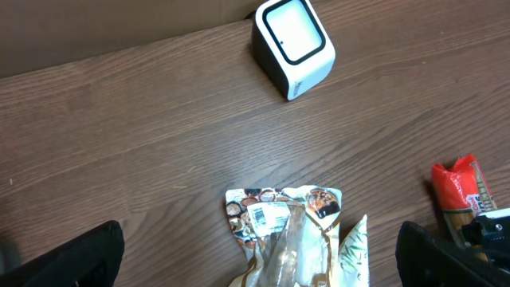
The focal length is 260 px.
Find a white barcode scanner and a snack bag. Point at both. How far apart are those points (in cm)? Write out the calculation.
White barcode scanner: pixel (292, 48), depth ~ 35.1 cm
Snack bag: pixel (464, 198), depth ~ 33.5 cm
Difference in the image plane ~ 30.1 cm
Depth difference = 35.1 - 33.5 = 1.6 cm
Total distance = sqrt(difference in the image plane**2 + depth difference**2) = sqrt(30.1**2 + 1.6**2) = 30.1 cm
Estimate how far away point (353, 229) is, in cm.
33.7
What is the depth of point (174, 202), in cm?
34.9
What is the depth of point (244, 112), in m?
0.396
